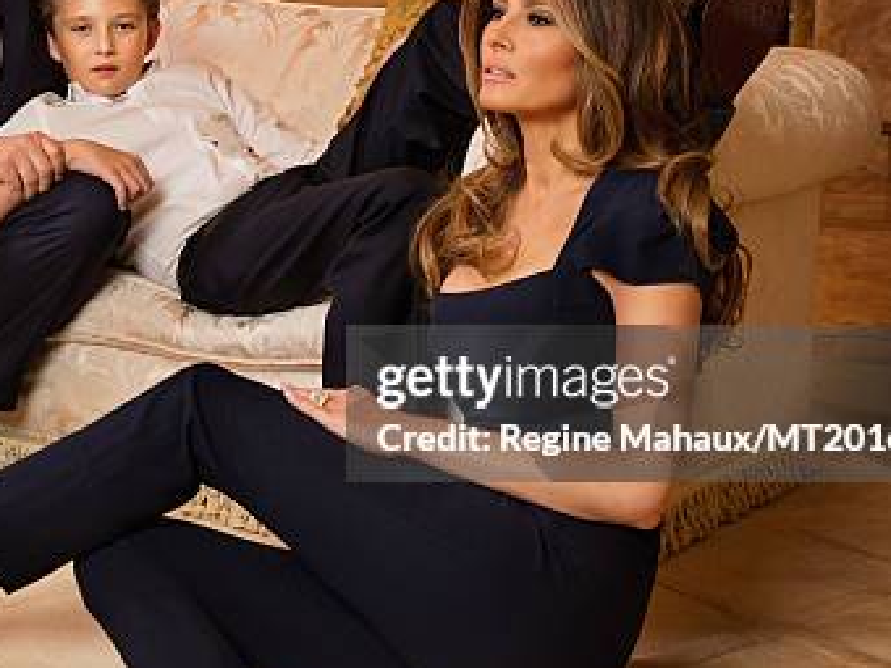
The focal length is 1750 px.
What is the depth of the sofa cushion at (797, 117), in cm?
284.6
